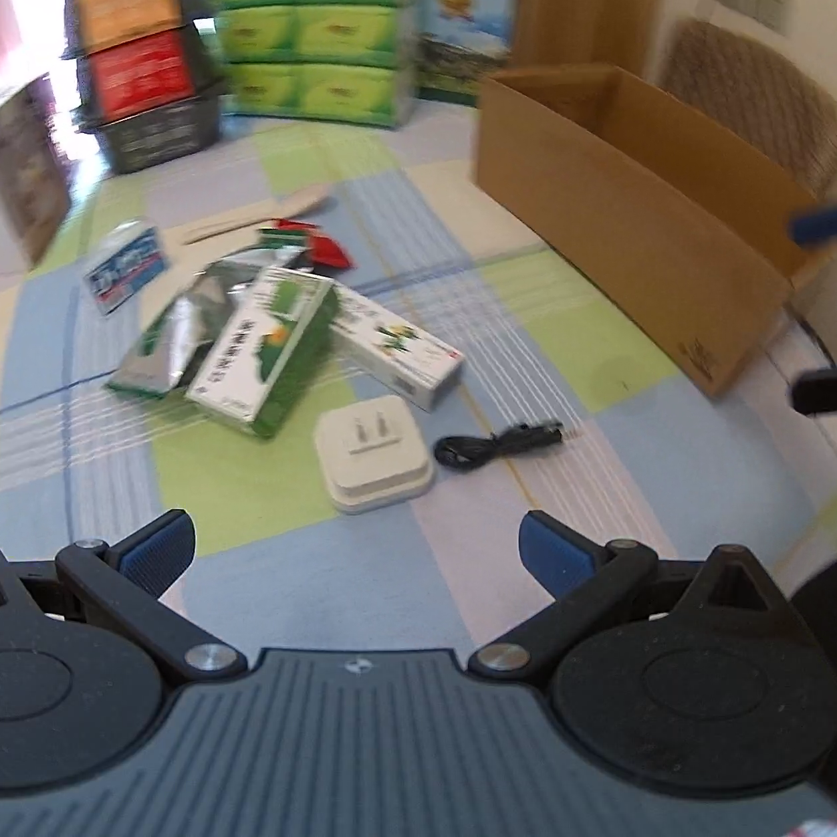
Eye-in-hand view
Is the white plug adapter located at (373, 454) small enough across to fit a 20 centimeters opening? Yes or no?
Yes.
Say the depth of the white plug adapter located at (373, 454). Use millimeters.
286 millimeters.
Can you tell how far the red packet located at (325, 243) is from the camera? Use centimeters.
41 centimeters.
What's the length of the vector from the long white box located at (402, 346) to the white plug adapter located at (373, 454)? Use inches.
3 inches.
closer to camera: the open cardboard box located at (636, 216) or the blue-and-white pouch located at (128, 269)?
The open cardboard box.
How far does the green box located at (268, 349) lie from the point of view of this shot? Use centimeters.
32 centimeters.
